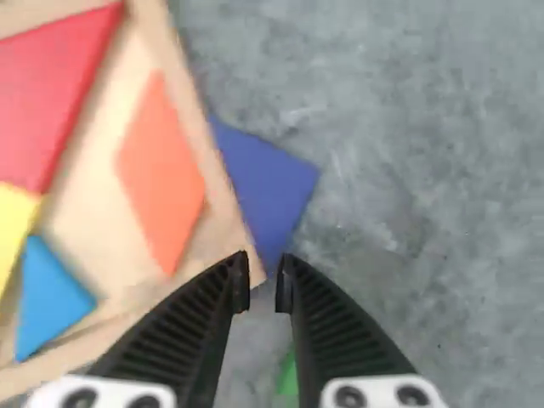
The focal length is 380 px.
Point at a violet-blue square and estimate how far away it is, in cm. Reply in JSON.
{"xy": [263, 191], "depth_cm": 15.7}
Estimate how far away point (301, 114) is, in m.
0.161
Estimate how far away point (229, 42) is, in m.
0.151
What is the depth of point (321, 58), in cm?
15.8
